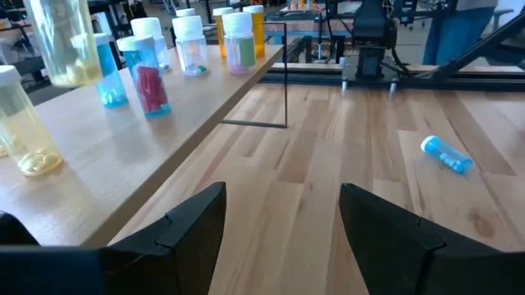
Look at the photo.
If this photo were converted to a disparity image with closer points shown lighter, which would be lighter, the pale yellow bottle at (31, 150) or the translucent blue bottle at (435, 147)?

the pale yellow bottle

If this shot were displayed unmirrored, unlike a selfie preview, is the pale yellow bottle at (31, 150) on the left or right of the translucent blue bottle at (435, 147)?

left

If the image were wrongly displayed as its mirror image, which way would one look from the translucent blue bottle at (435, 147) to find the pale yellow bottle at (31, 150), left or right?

right

